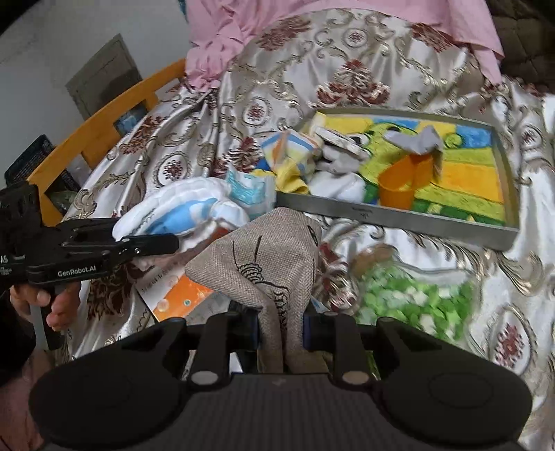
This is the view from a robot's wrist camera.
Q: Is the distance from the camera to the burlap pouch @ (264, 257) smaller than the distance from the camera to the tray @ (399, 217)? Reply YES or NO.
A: YES
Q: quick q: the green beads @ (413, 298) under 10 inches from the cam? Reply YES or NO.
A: YES
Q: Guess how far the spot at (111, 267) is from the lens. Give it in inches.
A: around 6.6 inches
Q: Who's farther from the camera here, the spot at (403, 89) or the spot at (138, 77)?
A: the spot at (138, 77)
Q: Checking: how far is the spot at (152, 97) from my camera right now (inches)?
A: around 24.5 inches
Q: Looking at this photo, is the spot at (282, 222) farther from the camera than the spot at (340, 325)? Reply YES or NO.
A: YES
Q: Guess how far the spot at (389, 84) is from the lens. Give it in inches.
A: around 15.9 inches
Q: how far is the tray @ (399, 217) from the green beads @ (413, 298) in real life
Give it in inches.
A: around 4.0 inches
